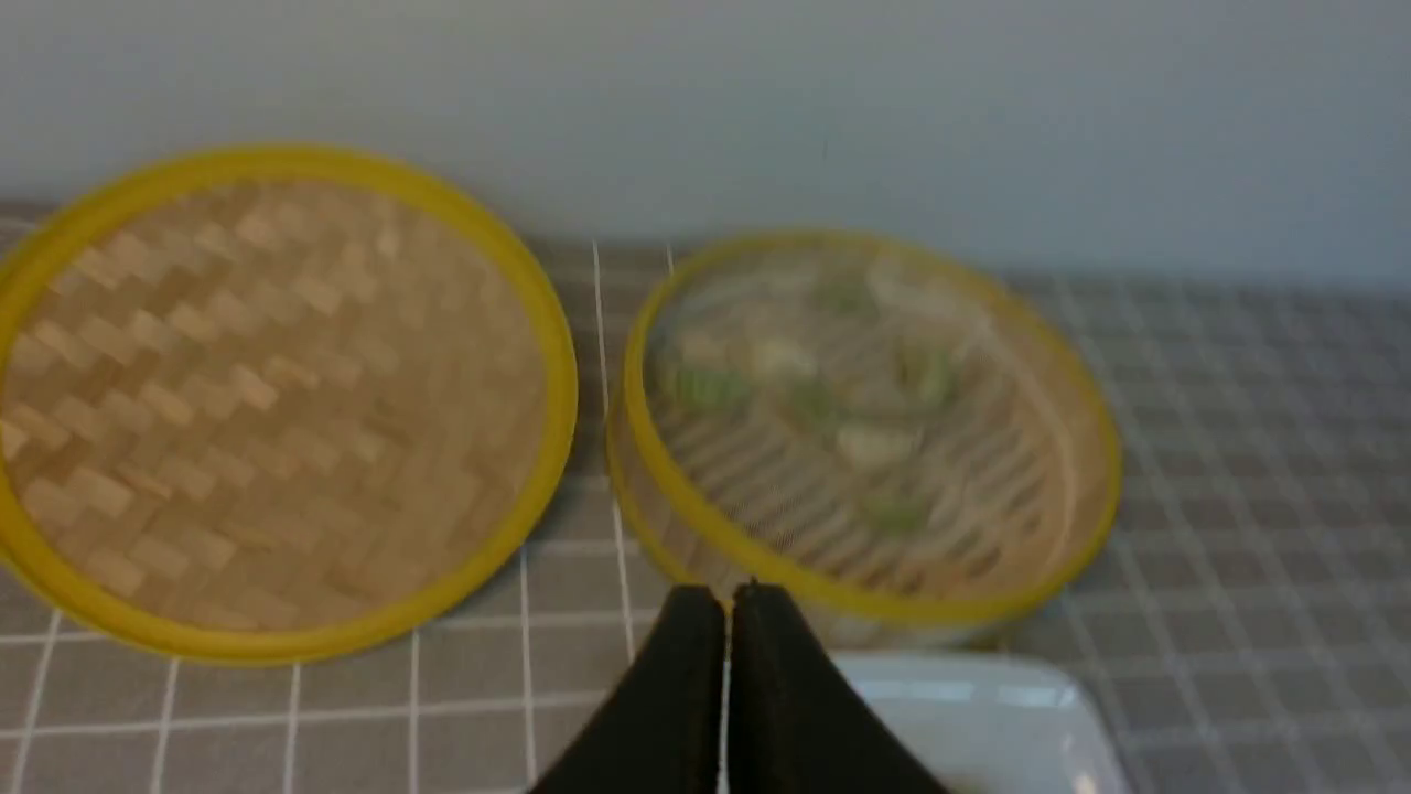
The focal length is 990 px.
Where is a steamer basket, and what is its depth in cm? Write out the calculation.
Position in the image: (992, 495)
Edge pixels: (626, 344), (1105, 540)
Apparent size = √((1105 - 626)² + (540 - 344)²) = 518 px
Physical size ≈ 25.0 cm
Depth = focal length · physical size / apparent size = 990 · 25.0 / 518 = 47.8 cm
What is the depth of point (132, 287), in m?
0.450
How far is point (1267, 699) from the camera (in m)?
0.544
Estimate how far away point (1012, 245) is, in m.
0.706
